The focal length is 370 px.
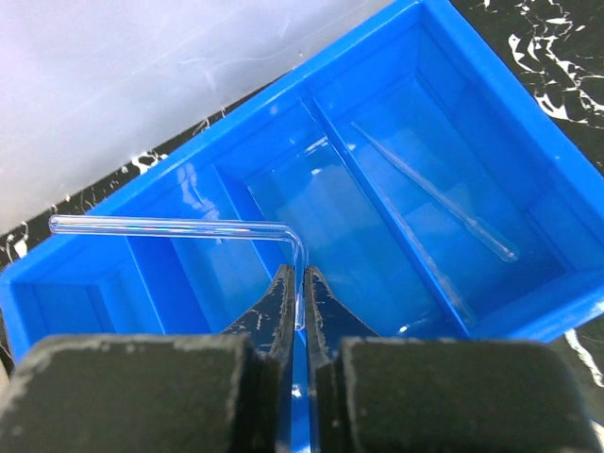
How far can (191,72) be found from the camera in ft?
0.920

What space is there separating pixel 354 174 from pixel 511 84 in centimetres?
11.7

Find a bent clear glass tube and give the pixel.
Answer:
(170, 227)

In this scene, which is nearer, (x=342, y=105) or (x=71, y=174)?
(x=342, y=105)

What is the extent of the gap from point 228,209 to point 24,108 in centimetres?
15.4

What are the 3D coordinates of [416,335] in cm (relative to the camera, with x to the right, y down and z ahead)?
(7.7, 7.3, 25.7)

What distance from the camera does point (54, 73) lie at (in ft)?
0.774

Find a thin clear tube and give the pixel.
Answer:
[436,195]

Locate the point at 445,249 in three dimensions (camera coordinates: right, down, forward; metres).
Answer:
(0.099, 0.014, 0.262)

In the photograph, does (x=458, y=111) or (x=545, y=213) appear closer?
(x=545, y=213)

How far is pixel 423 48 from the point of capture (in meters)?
0.246

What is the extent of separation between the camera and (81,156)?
315mm

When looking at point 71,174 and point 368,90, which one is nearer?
point 368,90

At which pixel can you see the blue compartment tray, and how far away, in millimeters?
[220, 169], 261 millimeters

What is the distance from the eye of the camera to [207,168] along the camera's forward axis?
253mm

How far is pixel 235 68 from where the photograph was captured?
295 mm

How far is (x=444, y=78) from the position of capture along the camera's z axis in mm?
244

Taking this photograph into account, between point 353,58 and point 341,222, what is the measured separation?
0.377ft

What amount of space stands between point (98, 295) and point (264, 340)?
29.5cm

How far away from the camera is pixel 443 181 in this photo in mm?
271
